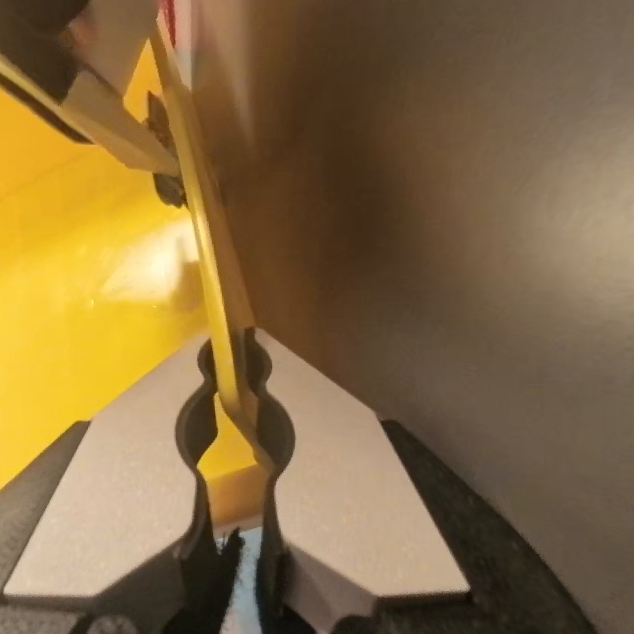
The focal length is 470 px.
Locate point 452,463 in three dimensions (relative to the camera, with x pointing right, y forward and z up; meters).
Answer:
(0.024, 0.090, -0.028)

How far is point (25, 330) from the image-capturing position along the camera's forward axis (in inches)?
10.29

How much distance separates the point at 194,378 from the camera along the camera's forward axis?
10.2 cm

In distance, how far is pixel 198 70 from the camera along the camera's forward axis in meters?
0.289

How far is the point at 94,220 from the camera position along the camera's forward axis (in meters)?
0.291

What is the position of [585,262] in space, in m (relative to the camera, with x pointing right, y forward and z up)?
(0.030, 0.063, 0.005)

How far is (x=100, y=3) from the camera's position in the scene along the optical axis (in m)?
0.166

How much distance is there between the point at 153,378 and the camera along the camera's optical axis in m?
0.102

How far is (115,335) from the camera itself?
0.798 ft

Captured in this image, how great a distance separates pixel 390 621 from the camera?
0.059 m

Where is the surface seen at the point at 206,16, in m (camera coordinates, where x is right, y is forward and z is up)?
(-0.058, 0.248, 0.145)

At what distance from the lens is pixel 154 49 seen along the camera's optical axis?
0.607 ft
